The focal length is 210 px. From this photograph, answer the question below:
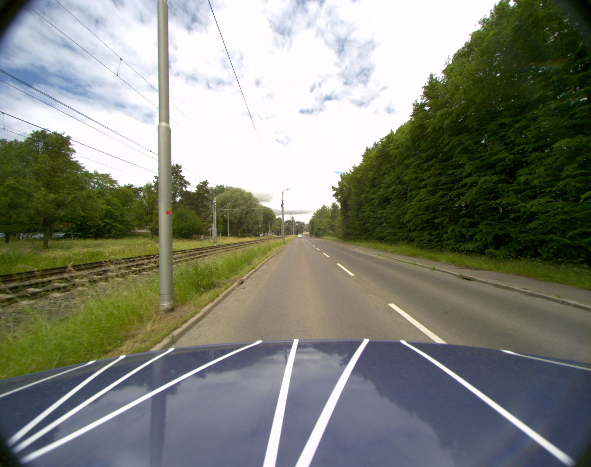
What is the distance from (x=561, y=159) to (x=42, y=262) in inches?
1007

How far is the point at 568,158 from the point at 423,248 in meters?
9.57

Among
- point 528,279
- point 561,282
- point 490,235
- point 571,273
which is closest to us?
point 561,282

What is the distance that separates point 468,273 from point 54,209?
2830 centimetres

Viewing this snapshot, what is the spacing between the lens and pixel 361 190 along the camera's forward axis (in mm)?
30404

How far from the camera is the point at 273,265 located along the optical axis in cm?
1132

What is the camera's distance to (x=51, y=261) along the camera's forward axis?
12.9 meters

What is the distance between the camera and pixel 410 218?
1589 cm

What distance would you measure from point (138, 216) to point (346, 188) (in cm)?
3194

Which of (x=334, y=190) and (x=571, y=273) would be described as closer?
(x=571, y=273)

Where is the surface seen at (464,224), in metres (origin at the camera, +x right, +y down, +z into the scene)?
(9.80, -0.68, 12.14)

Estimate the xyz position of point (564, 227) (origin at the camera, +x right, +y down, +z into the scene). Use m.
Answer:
(9.56, -0.28, 7.40)

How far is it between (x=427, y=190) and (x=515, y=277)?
9.12 meters

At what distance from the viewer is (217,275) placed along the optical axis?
7.31 meters

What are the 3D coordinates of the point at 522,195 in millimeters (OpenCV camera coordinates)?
(9795, -1767, 8996)

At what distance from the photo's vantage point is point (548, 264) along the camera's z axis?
339 inches

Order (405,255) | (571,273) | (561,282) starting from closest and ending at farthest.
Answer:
(561,282)
(571,273)
(405,255)

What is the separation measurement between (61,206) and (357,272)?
27.1 metres

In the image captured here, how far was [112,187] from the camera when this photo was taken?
42671 millimetres

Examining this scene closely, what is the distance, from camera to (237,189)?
6782cm

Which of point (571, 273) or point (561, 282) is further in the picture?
point (571, 273)

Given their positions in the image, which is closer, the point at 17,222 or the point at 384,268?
the point at 384,268

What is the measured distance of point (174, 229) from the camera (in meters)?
40.9
